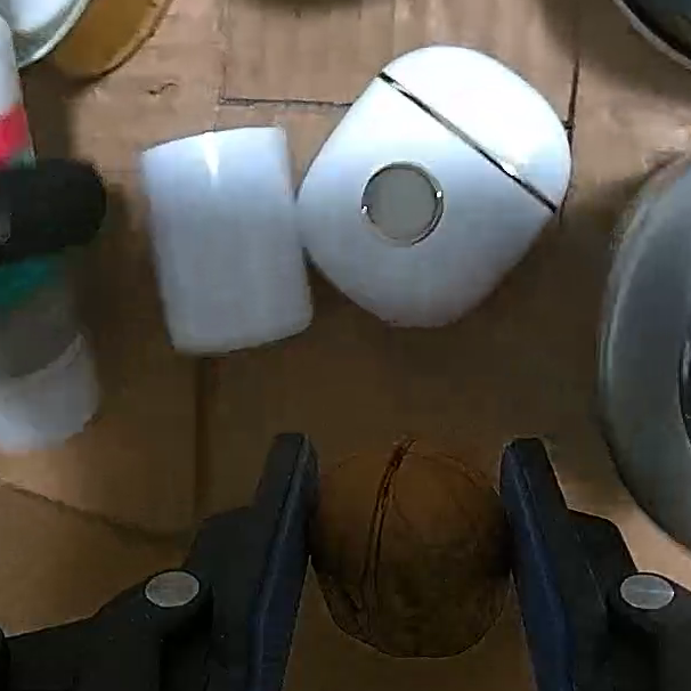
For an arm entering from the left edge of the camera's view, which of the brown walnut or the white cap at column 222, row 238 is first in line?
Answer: the white cap
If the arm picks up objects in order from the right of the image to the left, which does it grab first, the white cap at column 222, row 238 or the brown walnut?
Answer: the brown walnut
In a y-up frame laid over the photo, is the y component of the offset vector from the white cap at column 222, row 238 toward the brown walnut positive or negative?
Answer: negative
